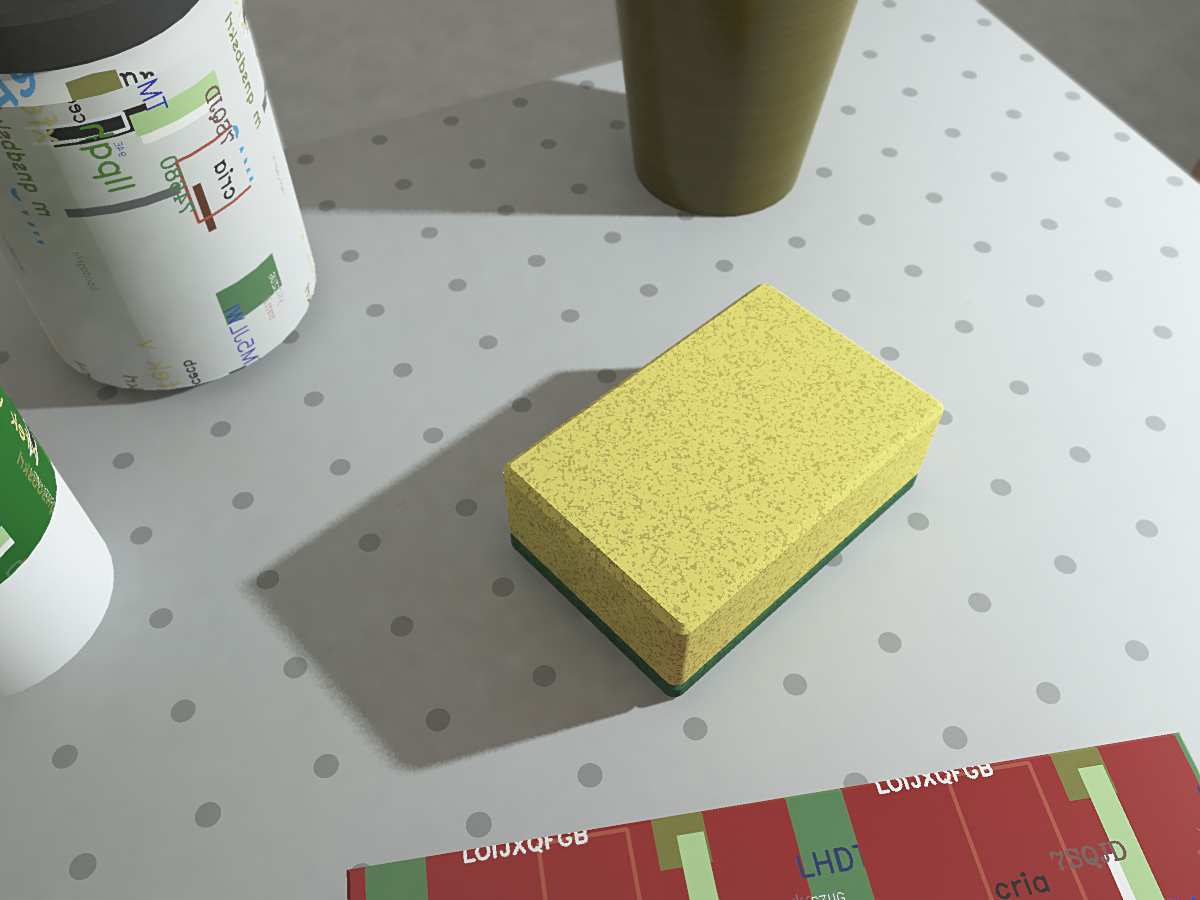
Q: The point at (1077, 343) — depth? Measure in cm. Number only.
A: 35.3
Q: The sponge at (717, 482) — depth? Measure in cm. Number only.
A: 27.4
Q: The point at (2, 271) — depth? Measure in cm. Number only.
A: 37.2
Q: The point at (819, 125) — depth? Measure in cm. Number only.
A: 42.3
